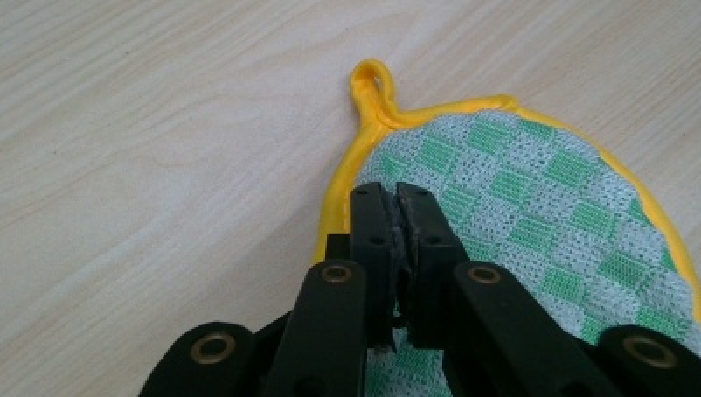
<question>Distance, the spot at [567, 165] to the spot at [631, 268] (millimetres)? A rough figure will do.</question>
<answer>33 mm</answer>
<question>Quick check: how far is the spot at [476, 298] from the pot holder at [546, 203] (millimetres)? A rough figure will do.</question>
<answer>58 mm</answer>
<question>how far away is the spot at [88, 142] from the spot at [360, 7]
Answer in millimetres. A rough figure will do.</question>
<answer>121 mm</answer>
<question>Compute the depth of the pot holder at [546, 203] in camera coordinates. Answer in millimetres. A rough figure will do.</question>
<answer>109 mm</answer>
<question>What is the distance between the camera and the spot at [476, 298] (millimetres)? A rough figure will do.</question>
<answer>66 mm</answer>
